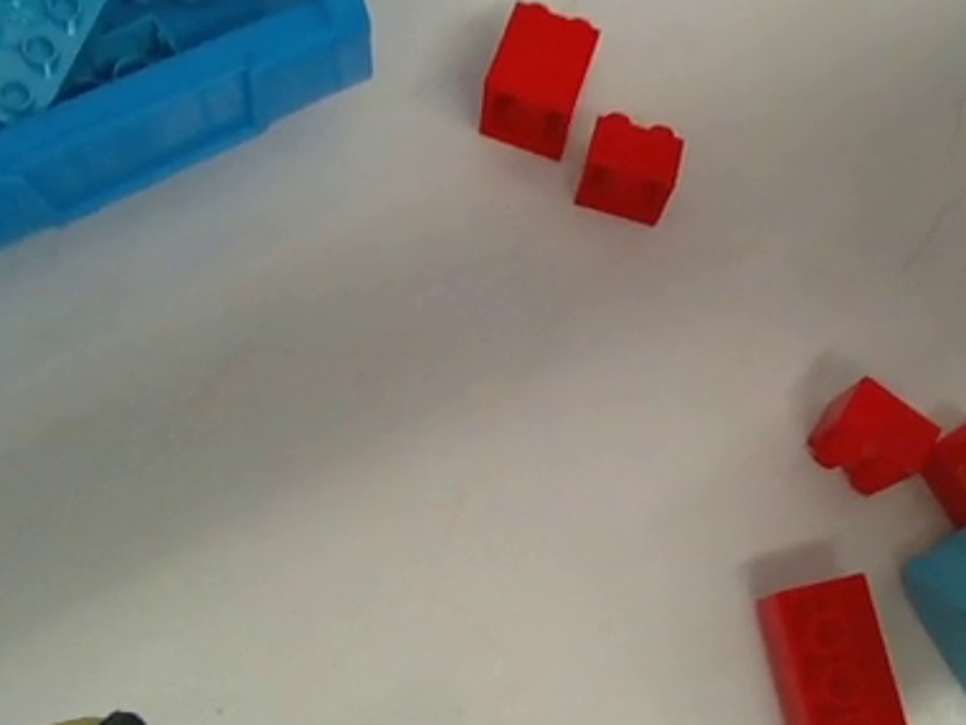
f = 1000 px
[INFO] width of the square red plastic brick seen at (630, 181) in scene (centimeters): 3.0
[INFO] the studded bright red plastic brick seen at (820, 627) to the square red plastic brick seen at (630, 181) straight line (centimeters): 16.0
